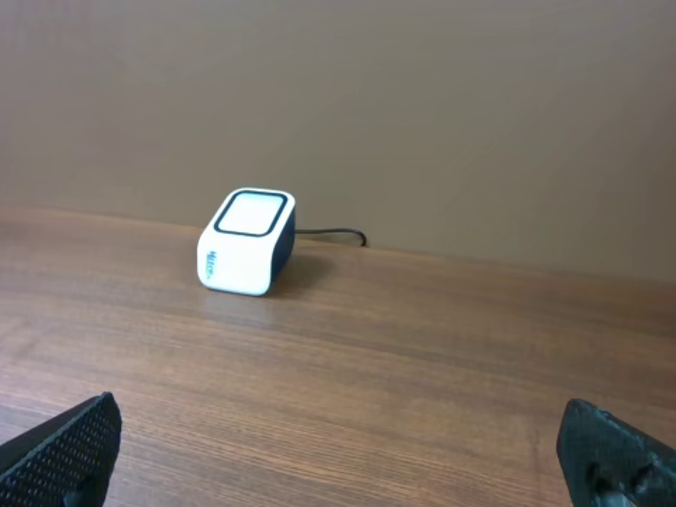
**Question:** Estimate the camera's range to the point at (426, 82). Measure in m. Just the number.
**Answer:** 0.540

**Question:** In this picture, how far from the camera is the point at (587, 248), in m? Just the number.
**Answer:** 0.575

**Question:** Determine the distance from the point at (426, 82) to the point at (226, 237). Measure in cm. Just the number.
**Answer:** 29.6

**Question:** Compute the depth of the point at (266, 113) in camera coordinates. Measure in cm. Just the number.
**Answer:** 60.2

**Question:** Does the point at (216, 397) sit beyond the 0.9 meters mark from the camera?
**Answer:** no

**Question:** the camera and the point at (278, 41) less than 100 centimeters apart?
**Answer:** yes

